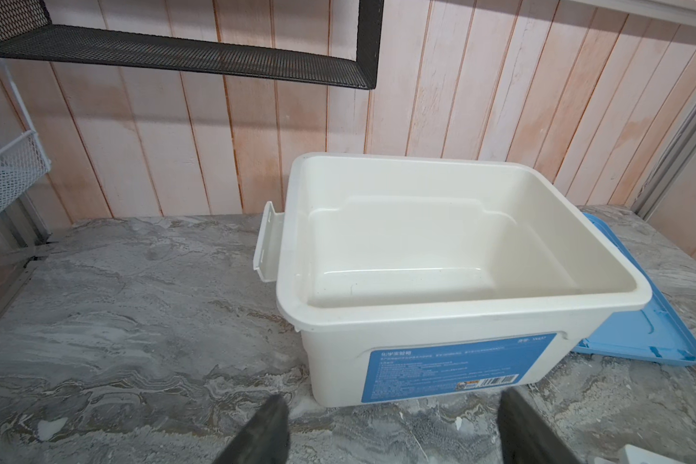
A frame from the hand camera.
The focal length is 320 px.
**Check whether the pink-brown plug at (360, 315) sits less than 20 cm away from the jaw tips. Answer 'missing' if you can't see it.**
missing

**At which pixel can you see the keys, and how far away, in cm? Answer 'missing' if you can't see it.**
missing

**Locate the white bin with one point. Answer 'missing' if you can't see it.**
(464, 314)

